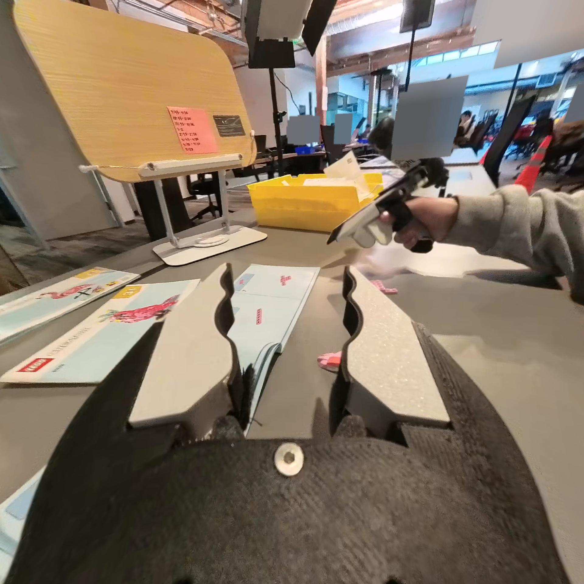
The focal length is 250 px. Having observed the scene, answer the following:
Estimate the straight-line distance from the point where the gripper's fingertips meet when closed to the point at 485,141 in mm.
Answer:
5720

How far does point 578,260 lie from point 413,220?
17.9cm

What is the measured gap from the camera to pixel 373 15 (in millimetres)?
4406

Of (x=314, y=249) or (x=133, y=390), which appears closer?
(x=133, y=390)

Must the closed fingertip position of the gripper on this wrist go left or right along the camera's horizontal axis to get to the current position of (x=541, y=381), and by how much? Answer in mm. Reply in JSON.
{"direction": "right", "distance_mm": 204}

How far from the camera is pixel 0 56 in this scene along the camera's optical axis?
101.20 inches

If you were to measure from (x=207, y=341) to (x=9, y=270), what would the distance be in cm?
305.1

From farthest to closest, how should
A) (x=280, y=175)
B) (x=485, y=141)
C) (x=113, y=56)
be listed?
(x=485, y=141)
(x=280, y=175)
(x=113, y=56)

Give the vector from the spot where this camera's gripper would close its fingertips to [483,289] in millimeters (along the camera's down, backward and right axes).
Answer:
(12, -170, 251)

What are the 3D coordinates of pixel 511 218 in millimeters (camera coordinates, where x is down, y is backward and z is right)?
(-89, -296, 265)

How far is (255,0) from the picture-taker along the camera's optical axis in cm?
66.4

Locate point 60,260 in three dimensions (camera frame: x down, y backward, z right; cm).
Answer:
(-33.4, -262.8, -248.5)

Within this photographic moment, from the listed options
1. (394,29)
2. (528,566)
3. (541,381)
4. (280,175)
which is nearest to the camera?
(528,566)

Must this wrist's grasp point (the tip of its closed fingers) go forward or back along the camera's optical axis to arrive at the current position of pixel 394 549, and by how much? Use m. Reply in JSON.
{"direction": "back", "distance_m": 0.113}

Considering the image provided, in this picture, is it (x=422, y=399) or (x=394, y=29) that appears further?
(x=394, y=29)

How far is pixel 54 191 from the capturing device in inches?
124.50

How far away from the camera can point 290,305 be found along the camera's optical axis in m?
0.319

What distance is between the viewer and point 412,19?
2.026 meters

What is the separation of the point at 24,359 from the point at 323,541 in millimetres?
374

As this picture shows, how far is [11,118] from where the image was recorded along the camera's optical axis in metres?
2.733

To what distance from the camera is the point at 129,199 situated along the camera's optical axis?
3906 mm

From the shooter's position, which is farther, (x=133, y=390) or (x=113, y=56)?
(x=113, y=56)

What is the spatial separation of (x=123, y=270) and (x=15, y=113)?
4091 millimetres

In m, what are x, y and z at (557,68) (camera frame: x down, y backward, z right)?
(-4.078, -4.472, 4.844)

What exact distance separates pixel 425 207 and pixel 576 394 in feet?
0.784

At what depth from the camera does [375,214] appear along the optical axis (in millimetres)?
321

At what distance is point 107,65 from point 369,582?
23.26 inches
